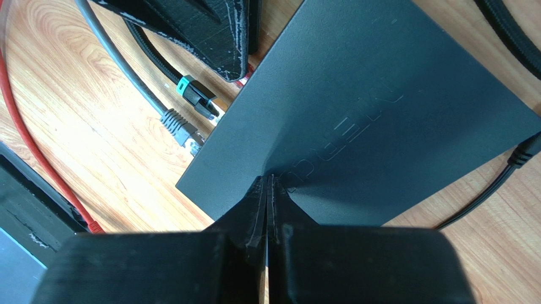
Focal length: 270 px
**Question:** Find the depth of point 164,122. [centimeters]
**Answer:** Point 164,122 lies at roughly 17.2 cm from the camera.

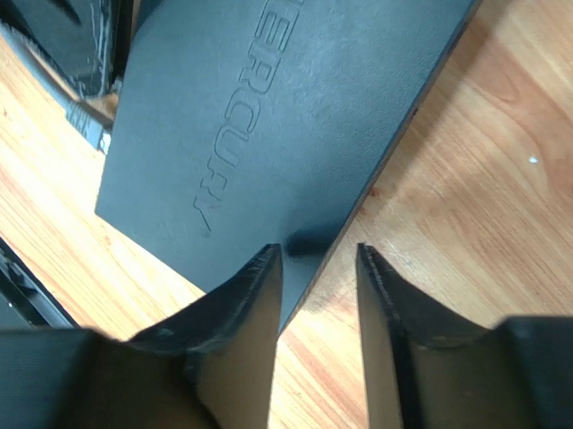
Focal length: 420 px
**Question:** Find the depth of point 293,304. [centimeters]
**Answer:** Point 293,304 lies at roughly 16.4 cm from the camera.

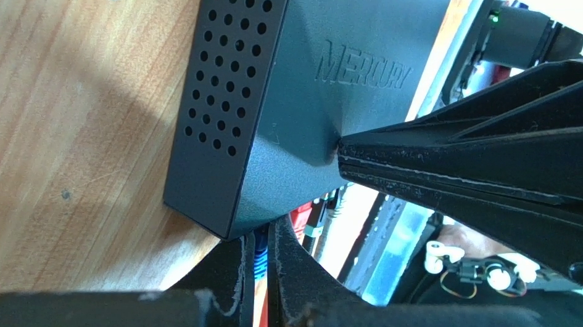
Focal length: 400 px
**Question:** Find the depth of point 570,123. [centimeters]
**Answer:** Point 570,123 lies at roughly 12.2 cm from the camera.

